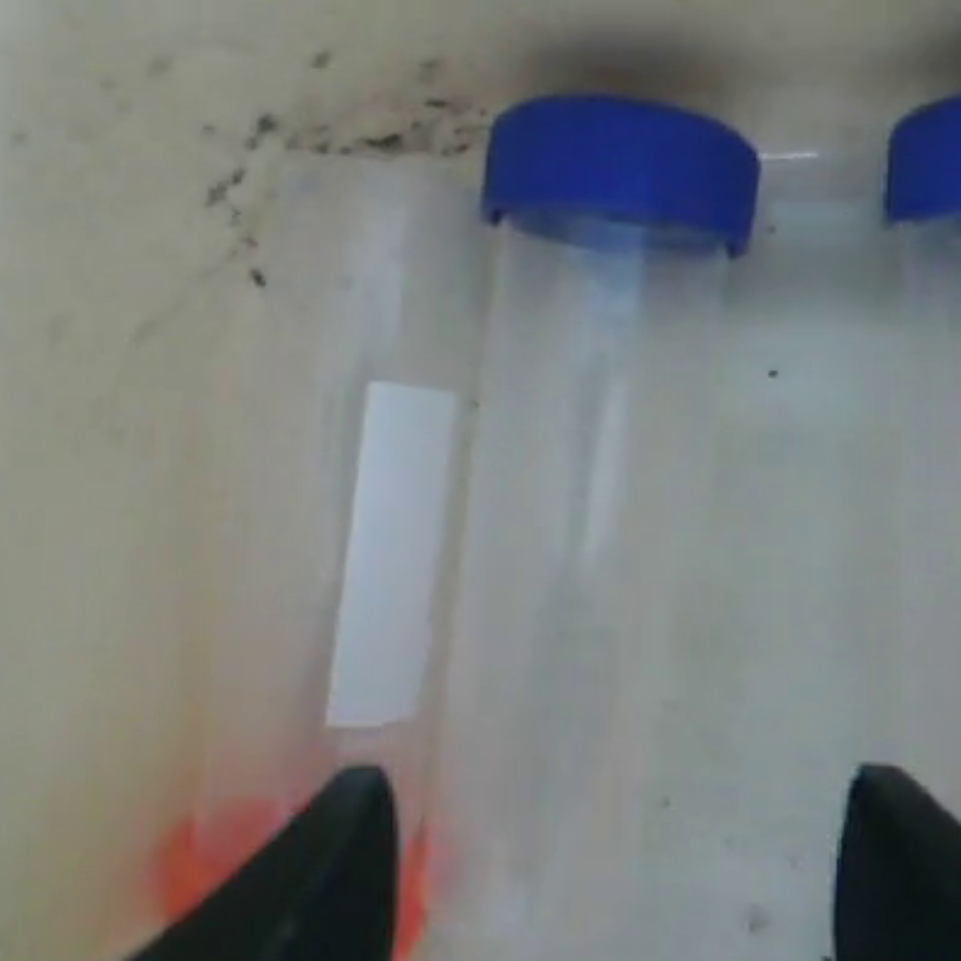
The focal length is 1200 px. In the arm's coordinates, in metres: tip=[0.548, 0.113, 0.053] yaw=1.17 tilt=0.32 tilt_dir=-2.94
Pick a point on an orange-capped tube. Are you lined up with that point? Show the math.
Orange-capped tube: pixel (376, 559)
Where the gripper would land: (678, 740)
Gap right in the image ~ -0.040 m
Gap up in the image ~ 0.024 m
Image right, in the arm's axes = (cos(yaw), sin(yaw)) = (cos(1.17), sin(1.17)) = (0.390, 0.921)
Image up, in the arm's axes = (-sin(yaw), cos(yaw)) = (-0.921, 0.390)
Move = gap right * image right + gap up * image up = -0.040 * (0.390, 0.921) + 0.024 * (-0.921, 0.390) = (-0.038, -0.027) m
New position = tip + move = (0.548, 0.113) + (-0.038, -0.027) = (0.510, 0.086) m
Distance to move = sqrt((-0.038)**2 + (-0.027)**2) = 0.047 m
Lined up (within 0.02 m)? 0.047 >= 0.02, so no
